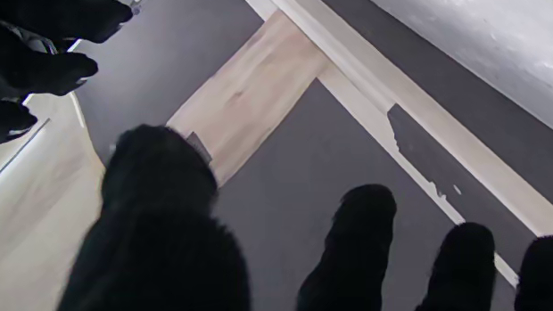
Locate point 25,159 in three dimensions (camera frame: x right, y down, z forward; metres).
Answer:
(-0.509, 0.007, 1.126)

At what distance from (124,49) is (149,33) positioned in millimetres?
77

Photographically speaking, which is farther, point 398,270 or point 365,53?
point 365,53

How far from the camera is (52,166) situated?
106.1 centimetres

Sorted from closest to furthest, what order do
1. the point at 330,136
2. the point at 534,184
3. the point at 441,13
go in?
1. the point at 441,13
2. the point at 534,184
3. the point at 330,136

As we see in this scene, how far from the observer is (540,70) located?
1.098 ft

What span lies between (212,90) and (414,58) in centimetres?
39.8

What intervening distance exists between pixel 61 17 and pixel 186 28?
787mm

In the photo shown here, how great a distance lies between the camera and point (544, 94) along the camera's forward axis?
0.367m

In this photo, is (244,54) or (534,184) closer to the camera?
(534,184)

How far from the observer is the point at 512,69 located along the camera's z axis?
0.380 m

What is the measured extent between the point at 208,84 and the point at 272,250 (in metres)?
0.356

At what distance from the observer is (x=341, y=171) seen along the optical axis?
2.316 ft

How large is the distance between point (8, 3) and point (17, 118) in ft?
0.224

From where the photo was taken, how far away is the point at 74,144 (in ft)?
3.410

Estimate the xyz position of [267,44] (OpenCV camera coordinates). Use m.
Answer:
(-0.011, -0.196, 0.873)

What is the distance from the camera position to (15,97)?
271mm

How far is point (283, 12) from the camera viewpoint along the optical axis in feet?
2.853

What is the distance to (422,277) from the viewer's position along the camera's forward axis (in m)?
0.587

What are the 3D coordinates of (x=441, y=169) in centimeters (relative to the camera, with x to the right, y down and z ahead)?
(21.6, 1.8, 60.7)

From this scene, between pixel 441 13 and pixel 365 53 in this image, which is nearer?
pixel 441 13

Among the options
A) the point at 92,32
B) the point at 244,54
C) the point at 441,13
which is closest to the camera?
the point at 92,32

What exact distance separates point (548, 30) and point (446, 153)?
0.345m
